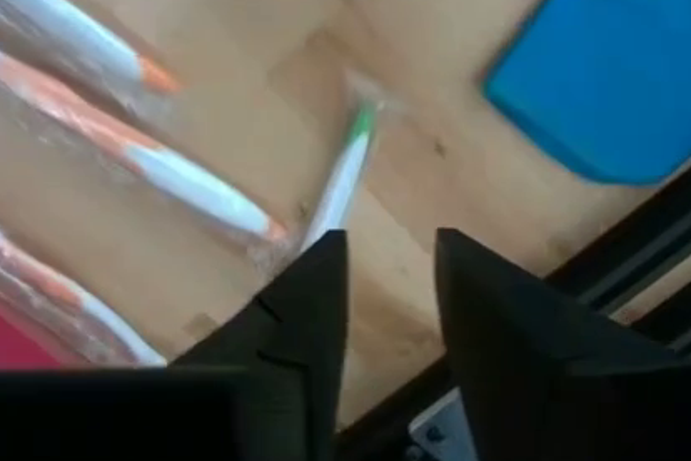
[request] Want the orange accent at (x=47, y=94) farther from the image centre? Push it from which side, right or left?
[reply] right
[request] Suppose someone pokes the orange accent so it slides right in the picture; does it go toward the centre or away from the centre of the frame?
[reply] toward the centre
